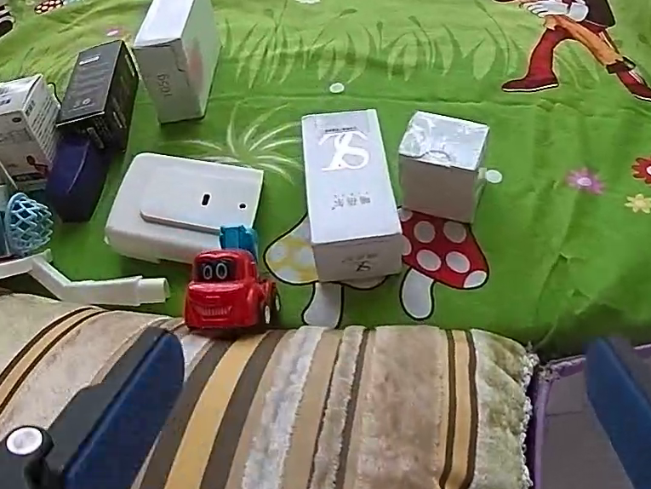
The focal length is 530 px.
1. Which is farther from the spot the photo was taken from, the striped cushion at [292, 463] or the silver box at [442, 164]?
The silver box
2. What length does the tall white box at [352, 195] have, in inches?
About 3.7 inches
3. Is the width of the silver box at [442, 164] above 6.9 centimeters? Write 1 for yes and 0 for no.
0
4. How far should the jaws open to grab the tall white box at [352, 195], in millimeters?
About 41 millimeters
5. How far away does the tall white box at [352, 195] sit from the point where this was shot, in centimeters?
About 24.9 centimeters
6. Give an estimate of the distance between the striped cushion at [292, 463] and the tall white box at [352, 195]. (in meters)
About 0.132 meters
